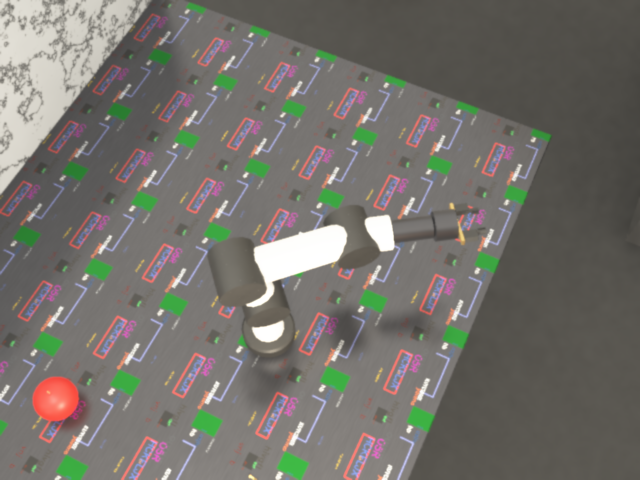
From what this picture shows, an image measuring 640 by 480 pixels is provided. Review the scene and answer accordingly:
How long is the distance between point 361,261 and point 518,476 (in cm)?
95.6

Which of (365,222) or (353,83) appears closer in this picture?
(365,222)

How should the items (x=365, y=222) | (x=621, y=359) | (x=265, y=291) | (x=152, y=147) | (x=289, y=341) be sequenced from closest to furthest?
(x=265, y=291) < (x=365, y=222) < (x=289, y=341) < (x=152, y=147) < (x=621, y=359)

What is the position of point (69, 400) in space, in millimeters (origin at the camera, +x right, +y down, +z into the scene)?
(-464, 297, 1420)

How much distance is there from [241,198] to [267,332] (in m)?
0.36

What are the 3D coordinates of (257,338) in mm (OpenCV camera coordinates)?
(-122, 192, 1496)

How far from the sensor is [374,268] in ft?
5.26

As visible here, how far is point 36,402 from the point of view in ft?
4.63

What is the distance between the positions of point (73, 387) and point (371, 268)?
63.2 centimetres

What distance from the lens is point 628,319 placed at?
7.174ft

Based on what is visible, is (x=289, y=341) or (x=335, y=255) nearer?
(x=335, y=255)

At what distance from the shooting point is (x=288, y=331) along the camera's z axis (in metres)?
1.50

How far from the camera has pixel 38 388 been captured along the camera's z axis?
1421 millimetres

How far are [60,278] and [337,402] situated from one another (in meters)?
0.63

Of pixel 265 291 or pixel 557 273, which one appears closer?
pixel 265 291

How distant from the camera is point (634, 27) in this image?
2.69 meters

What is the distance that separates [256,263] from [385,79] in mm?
770

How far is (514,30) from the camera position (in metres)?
2.69

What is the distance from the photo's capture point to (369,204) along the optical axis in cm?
167.3

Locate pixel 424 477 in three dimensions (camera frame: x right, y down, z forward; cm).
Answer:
(27.1, 61.7, 199.0)

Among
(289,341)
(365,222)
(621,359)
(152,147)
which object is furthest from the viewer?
(621,359)

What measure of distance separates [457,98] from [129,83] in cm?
116.8

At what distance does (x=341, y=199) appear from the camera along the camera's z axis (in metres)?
1.68
